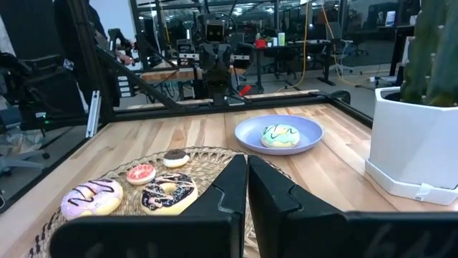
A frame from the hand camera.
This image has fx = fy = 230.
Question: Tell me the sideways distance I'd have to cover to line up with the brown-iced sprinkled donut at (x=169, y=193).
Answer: Left: 3.7 inches

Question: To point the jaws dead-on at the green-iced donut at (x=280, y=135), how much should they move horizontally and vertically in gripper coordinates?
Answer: Right: 3.9 inches, then down: 5.1 inches

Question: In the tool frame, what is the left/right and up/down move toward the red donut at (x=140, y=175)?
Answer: Left: 6.4 inches, then down: 6.4 inches

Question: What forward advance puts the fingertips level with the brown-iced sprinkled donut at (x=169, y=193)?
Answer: 7.0 inches

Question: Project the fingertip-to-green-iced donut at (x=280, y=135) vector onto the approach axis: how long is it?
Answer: 14.1 inches

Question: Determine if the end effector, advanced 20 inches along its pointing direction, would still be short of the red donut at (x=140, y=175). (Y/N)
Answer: N

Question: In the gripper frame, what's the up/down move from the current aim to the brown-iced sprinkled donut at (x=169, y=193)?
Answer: Down: 5.8 inches

